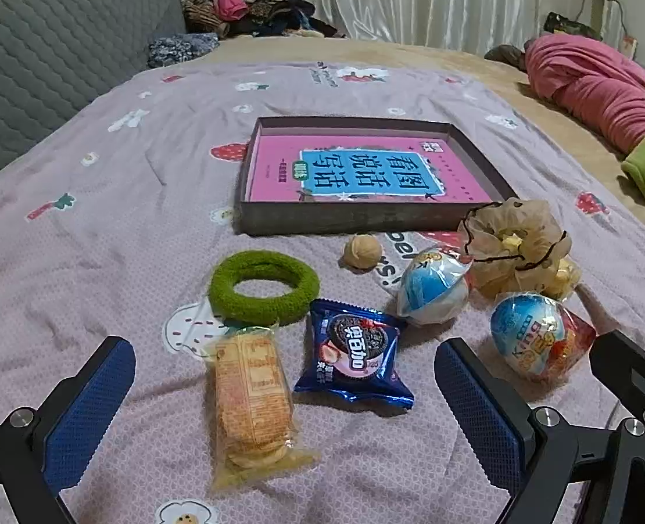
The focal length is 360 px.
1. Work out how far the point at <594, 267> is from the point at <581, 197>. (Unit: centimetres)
~17.2 cm
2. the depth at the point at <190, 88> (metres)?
~0.668 m
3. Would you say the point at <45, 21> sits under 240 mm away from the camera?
no
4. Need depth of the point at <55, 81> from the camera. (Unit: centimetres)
~57.3 cm
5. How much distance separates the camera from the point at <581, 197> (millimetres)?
~415 mm
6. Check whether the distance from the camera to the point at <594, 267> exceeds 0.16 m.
yes
